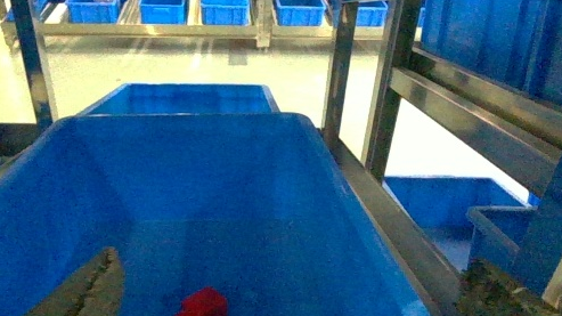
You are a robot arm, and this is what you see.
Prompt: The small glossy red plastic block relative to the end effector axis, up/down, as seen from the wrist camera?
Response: down 280 millimeters

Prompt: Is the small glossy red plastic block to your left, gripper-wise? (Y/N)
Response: Y

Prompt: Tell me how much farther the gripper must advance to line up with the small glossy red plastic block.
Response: 247 millimeters

